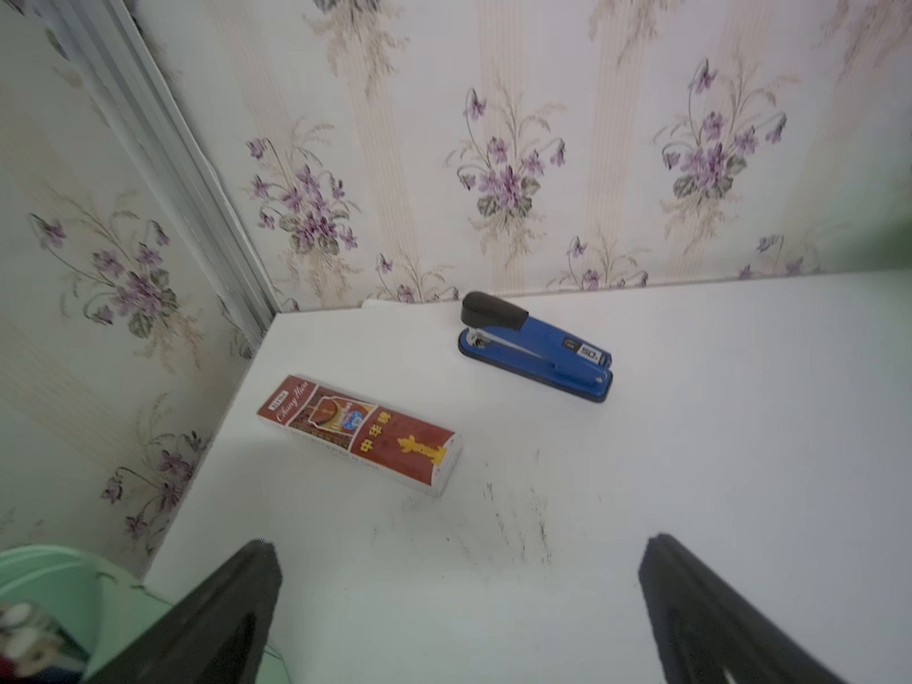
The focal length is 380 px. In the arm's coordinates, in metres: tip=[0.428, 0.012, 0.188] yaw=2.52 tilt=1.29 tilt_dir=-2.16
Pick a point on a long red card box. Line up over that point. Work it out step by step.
Long red card box: at (360, 436)
Spot straight below the gripper: (495, 680)
Gap right in the image ≈ -0.106 m
Gap up in the image ≈ 0.153 m
Image right, in the arm's axes = (cos(yaw), sin(yaw)) = (cos(2.52), sin(2.52)) = (-0.813, 0.582)
Image up, in the arm's axes = (-sin(yaw), cos(yaw)) = (-0.582, -0.813)
Move = gap right × image right + gap up × image up = -0.106 × (-0.813, 0.582) + 0.153 × (-0.582, -0.813) = (-0.003, -0.186) m
Target = tip + move = (0.428, 0.012) + (-0.003, -0.186) = (0.425, -0.174) m
Length of the move = √((-0.003)² + (-0.186)²) = 0.186 m
Lined up before the move (within 0.02 m)? 0.186 ≥ 0.02, so no
